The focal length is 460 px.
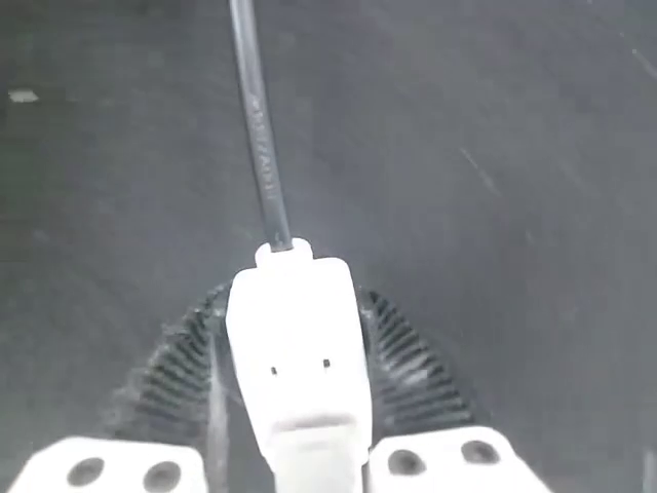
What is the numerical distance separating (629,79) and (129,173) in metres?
0.162

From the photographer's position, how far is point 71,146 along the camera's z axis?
0.139m

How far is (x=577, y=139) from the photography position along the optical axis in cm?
15.6

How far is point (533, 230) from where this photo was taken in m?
0.168

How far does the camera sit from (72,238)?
0.149 m

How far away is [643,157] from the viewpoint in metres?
0.162

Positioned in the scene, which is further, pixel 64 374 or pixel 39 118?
pixel 64 374

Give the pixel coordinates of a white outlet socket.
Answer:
(296, 361)

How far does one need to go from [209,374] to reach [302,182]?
0.075 m

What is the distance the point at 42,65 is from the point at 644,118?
18.8cm

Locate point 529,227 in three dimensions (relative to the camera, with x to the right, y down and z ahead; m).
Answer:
(0.074, -0.004, 0.167)

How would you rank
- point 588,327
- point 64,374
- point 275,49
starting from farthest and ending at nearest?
point 588,327 → point 64,374 → point 275,49

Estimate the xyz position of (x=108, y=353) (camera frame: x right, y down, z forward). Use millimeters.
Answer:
(-76, 40, 166)

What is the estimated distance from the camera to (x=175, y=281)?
0.521 ft

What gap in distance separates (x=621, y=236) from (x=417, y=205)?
0.264 feet

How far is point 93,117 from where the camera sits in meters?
0.136

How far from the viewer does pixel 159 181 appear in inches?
5.73

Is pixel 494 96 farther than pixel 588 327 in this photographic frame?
No
